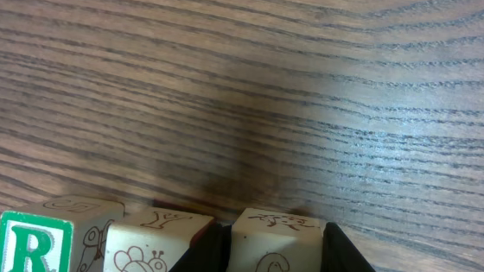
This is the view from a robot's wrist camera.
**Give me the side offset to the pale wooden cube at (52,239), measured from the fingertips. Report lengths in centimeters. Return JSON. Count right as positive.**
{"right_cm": -7.5}

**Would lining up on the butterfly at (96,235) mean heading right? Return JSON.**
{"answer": false}

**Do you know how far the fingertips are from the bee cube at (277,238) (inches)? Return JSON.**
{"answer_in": 0.4}

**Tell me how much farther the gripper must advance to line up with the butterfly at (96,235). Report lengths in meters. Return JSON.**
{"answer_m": 0.012}

